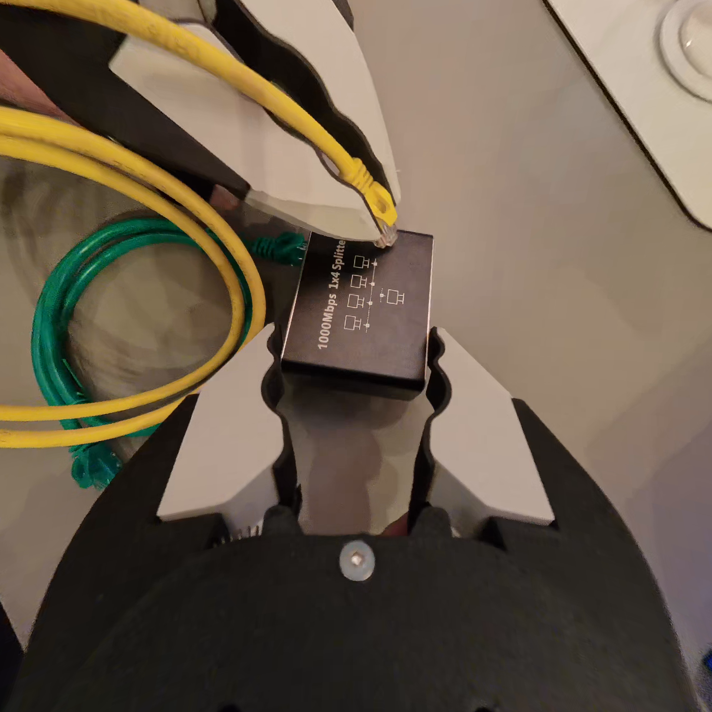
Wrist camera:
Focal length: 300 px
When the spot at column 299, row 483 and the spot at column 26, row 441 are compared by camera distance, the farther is the spot at column 299, row 483.
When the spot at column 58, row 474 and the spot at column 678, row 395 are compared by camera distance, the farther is the spot at column 678, row 395.
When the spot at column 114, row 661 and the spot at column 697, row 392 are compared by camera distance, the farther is the spot at column 697, row 392.
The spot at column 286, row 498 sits 7.7 cm from the camera.
